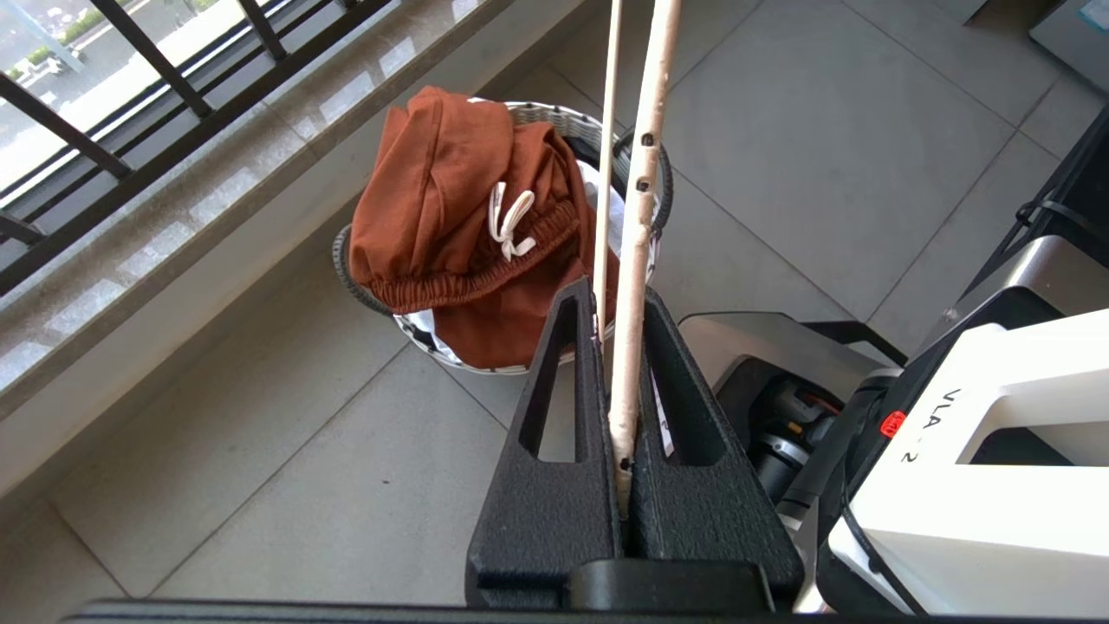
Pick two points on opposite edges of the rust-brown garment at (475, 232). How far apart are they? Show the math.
Physical size ≈ 26.3 cm
Edges: (441, 338), (512, 124)
Apparent size = √((512 - 441)² + (338 - 124)²) = 225 px
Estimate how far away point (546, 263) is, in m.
0.641
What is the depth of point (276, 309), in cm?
103.4
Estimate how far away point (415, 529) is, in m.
0.972
